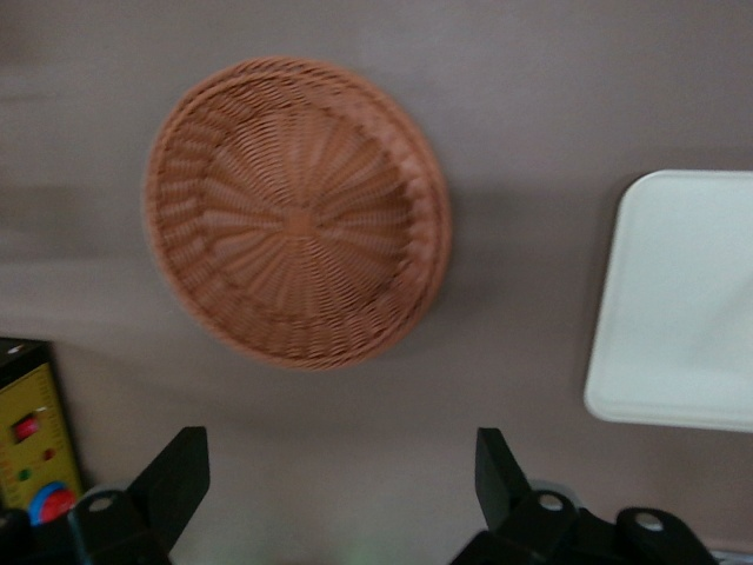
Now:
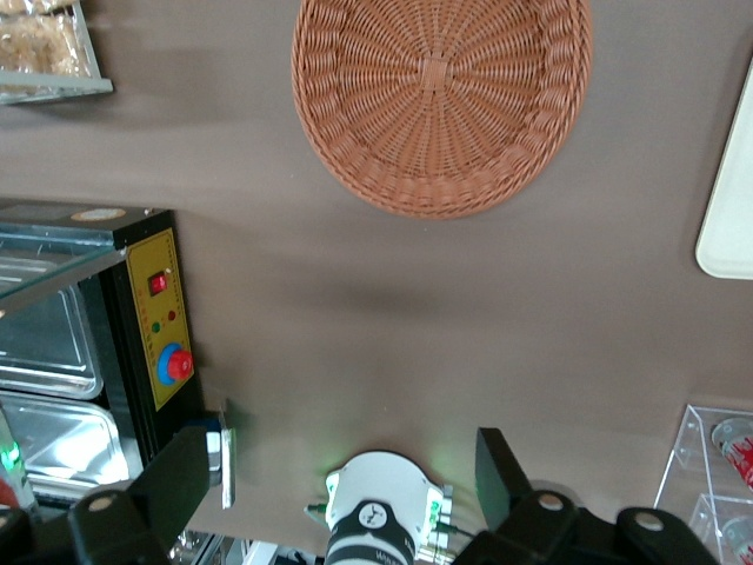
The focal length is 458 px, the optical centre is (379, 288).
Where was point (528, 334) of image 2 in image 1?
[427, 469]
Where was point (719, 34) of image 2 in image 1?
[582, 192]
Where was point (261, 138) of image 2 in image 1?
[134, 275]
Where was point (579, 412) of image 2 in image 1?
hidden
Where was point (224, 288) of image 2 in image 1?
[111, 418]
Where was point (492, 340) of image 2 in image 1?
[390, 474]
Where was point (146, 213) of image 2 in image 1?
[13, 353]
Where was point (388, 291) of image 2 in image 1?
[279, 424]
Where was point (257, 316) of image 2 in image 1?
[148, 445]
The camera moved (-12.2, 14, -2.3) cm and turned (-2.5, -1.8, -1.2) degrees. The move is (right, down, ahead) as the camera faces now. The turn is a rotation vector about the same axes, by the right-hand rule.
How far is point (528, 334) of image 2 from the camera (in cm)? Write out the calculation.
Match in image 1: (427, 469)
Lens distortion: small
With the camera's turn undone = (427, 469) rotated by (2.5, 1.8, 1.2) degrees = (437, 448)
Disparity in y = 448 − 334 = 114 px
Pixels from centre = 448 − 288 = 160 px
Depth = (focal length × move down − pixels from centre × move ahead) ÷ disparity = (458 × 14 − 160 × (-2.3)) ÷ 114 = (6412 − (-368)) ÷ 114 = 6780 ÷ 114 = 59.5 cm
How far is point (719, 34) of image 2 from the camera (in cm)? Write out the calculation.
Match in image 1: (582, 192)
Lens distortion: small
With the camera's turn undone = (582, 192) rotated by (2.5, 1.8, 1.2) degrees = (604, 174)
Disparity in y = 174 − 34 = 140 px
Pixels from centre = 174 − 288 = -114 px
Depth = (focal length × move down − pixels from centre × move ahead) ÷ disparity = (458 × 14 − (-114) × (-2.3)) ÷ 140 = (6412 − 262.2) ÷ 140 = 6149.8 ÷ 140 = 43.9 cm
